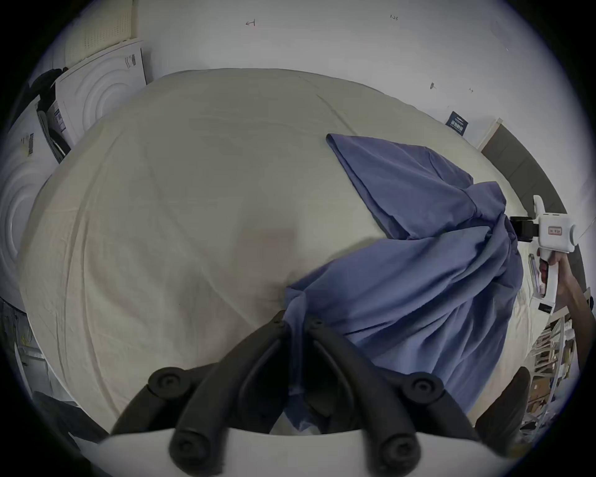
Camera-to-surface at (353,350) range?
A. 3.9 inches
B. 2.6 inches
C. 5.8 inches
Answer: B.
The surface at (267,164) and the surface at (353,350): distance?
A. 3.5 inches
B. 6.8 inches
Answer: B.
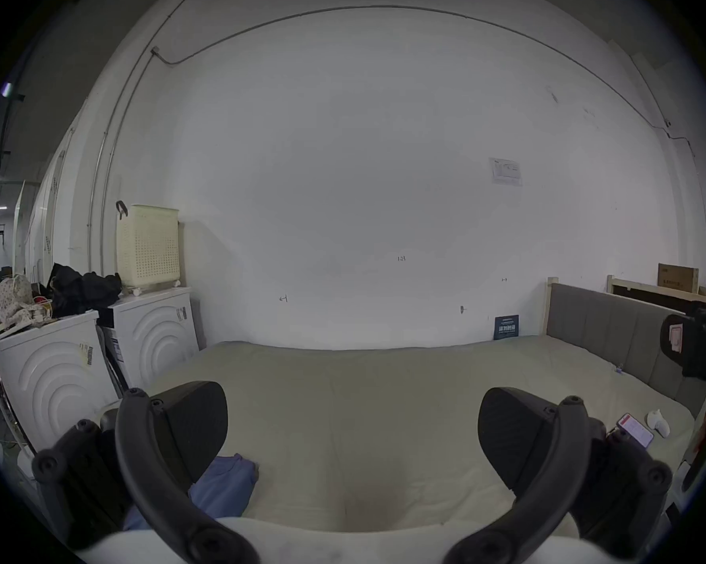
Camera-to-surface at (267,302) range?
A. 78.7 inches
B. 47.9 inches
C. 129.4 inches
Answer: B.
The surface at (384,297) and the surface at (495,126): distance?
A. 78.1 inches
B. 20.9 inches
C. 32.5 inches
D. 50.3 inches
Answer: D.
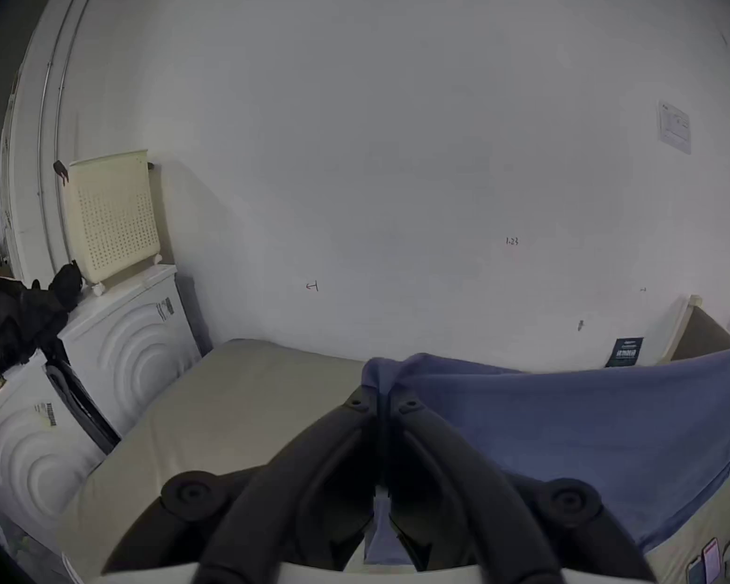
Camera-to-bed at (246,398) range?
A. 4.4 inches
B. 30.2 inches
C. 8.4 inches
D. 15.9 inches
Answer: B.
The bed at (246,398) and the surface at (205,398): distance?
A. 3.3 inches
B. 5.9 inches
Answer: B.
